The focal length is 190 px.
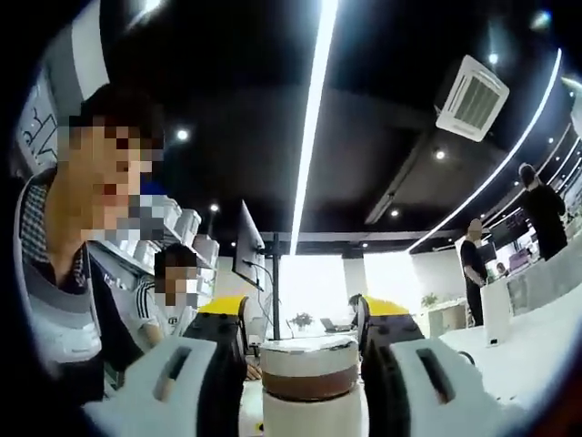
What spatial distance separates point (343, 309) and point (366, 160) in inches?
128.57

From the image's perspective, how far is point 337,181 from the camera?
9.666ft

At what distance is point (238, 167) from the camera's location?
2.616 meters

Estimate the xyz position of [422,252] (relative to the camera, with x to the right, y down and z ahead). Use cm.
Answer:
(350.5, 116.9, 470.8)

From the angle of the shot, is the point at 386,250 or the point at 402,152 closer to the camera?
the point at 402,152

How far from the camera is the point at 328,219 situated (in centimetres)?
385.6

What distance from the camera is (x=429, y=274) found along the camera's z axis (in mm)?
4297

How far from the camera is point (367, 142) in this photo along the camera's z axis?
2.303 meters

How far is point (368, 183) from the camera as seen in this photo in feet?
9.703

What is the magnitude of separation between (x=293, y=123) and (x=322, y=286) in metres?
3.562

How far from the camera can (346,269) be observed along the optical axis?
4.523 metres

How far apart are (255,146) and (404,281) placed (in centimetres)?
463.4

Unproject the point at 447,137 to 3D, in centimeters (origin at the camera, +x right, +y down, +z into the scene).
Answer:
(209.9, -108.1, 200.9)

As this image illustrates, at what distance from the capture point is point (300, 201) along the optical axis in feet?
8.739

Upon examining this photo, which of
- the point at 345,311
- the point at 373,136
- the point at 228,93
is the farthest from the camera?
the point at 345,311

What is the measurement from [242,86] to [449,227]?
17.940 ft

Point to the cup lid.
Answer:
(309,363)

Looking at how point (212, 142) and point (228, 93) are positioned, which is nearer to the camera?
point (228, 93)
